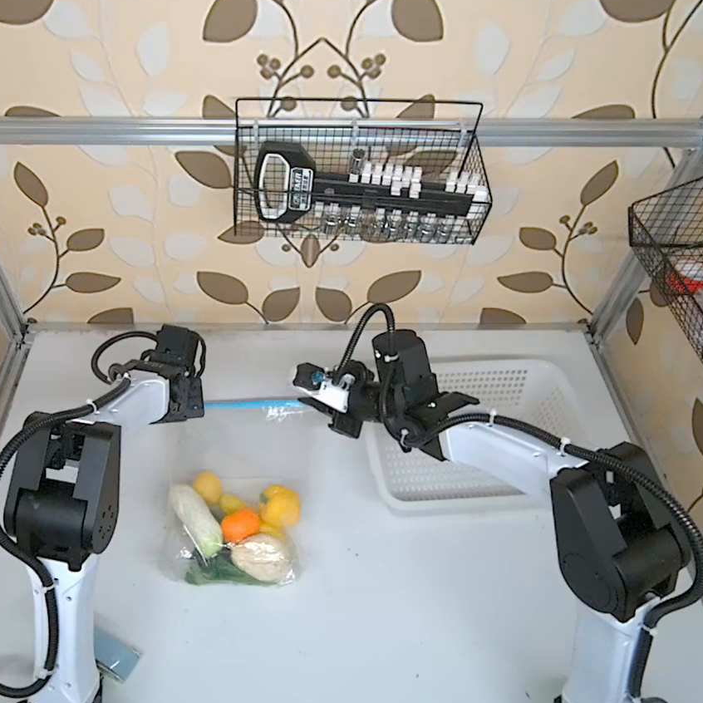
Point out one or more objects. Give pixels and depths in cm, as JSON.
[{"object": "red capped item in basket", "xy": [695, 276], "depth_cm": 82.2}, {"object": "black socket tool set", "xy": [290, 186], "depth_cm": 85.6}]
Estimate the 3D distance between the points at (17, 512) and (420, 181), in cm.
64.8
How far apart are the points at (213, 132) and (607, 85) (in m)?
0.584
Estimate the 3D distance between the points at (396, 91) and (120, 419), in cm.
63.9
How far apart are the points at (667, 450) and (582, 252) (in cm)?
38.2
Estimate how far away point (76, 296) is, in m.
1.205
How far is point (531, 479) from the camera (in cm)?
58.4
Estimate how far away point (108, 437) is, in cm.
58.0
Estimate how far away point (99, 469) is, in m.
0.573
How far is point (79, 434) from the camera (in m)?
0.608
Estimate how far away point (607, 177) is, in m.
1.012
